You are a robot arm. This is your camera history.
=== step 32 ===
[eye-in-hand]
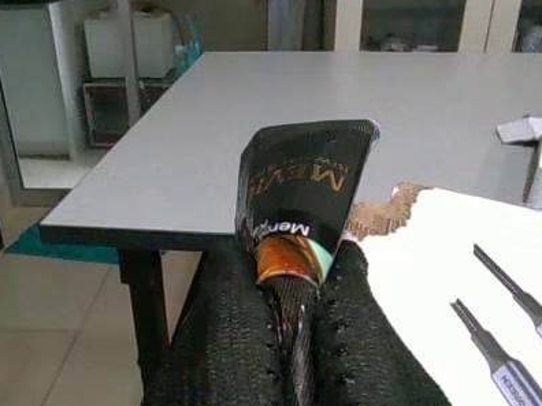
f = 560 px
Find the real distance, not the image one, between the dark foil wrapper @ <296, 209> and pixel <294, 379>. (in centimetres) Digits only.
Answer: 3.5
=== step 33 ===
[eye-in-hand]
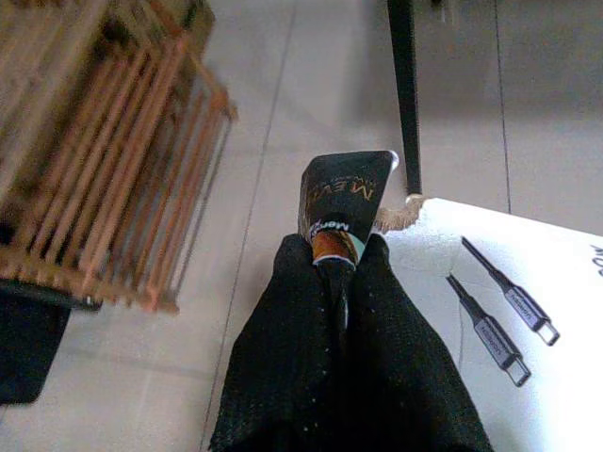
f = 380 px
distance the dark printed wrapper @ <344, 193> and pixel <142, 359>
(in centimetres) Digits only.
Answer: 89.1
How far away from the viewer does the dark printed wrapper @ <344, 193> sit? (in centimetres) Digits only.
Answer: 9.8
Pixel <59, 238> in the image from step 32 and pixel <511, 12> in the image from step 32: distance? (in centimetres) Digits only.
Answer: 122.9
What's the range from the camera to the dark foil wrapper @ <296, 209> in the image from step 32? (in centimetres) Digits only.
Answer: 9.7
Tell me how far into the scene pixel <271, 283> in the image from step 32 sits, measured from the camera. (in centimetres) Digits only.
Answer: 8.1
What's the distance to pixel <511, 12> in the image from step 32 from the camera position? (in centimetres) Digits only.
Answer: 131.4
